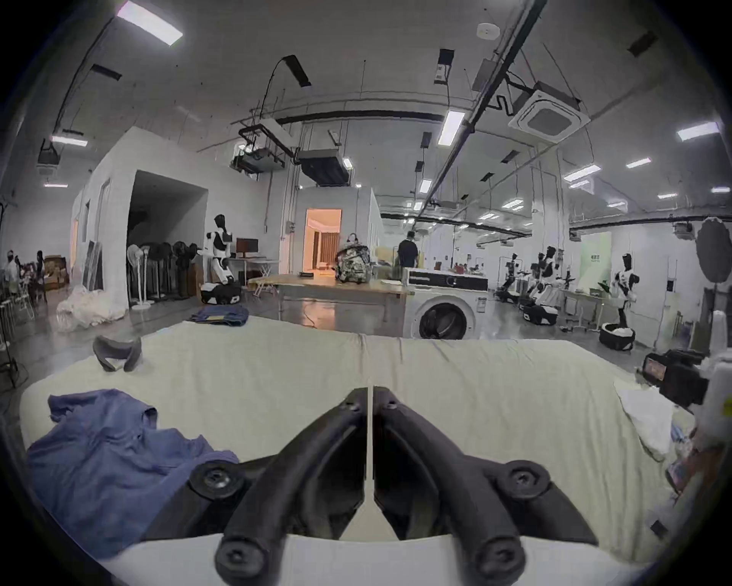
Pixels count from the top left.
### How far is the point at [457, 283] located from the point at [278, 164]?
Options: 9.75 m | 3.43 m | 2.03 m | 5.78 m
5.78 m

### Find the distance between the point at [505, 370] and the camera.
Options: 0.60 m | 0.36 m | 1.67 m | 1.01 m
0.60 m

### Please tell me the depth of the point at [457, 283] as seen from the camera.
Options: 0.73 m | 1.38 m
1.38 m

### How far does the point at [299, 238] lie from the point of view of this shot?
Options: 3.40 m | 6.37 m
6.37 m

